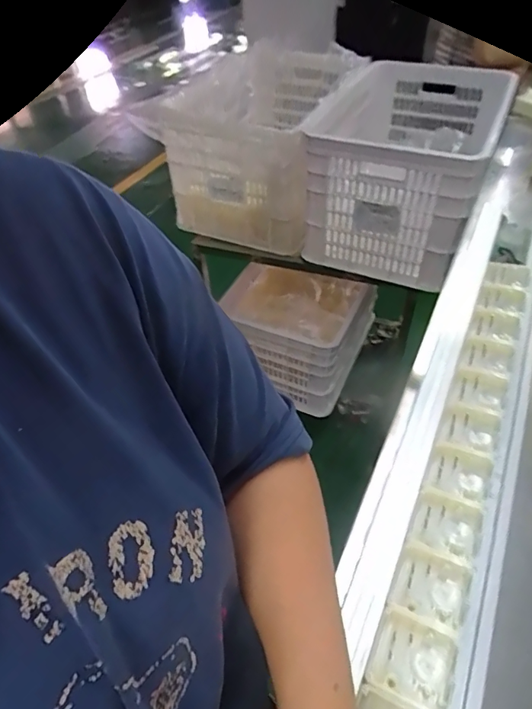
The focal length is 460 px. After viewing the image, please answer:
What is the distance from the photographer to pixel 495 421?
424 mm

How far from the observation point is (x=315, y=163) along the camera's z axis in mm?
1006

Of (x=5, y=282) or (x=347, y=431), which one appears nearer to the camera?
(x=5, y=282)

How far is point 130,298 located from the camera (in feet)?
0.717

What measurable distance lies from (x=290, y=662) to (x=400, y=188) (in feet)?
2.960

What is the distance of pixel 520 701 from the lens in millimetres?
573

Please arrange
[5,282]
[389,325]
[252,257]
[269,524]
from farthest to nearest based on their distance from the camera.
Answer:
1. [389,325]
2. [252,257]
3. [269,524]
4. [5,282]

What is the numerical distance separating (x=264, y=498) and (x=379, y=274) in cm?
86.5

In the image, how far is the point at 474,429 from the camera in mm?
443

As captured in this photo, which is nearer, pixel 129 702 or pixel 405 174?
pixel 129 702

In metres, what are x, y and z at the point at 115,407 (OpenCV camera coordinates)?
(-0.068, 0.024, 0.208)

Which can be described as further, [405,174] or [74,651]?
[405,174]

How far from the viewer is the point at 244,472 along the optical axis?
320 mm

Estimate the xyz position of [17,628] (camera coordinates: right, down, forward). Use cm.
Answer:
(-9.9, 10.9, 18.2)

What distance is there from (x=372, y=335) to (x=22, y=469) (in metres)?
1.738

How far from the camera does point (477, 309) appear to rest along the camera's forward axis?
56.6 centimetres

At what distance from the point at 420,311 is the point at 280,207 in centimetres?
41.8

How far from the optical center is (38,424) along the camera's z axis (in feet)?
0.601

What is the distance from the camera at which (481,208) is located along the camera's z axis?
0.894m

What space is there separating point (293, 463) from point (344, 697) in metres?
0.140

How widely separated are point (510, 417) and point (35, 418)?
0.408m

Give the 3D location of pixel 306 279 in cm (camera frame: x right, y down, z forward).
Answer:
(12.6, -23.7, 144.6)

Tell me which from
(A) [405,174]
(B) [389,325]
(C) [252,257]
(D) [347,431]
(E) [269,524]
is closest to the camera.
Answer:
(E) [269,524]
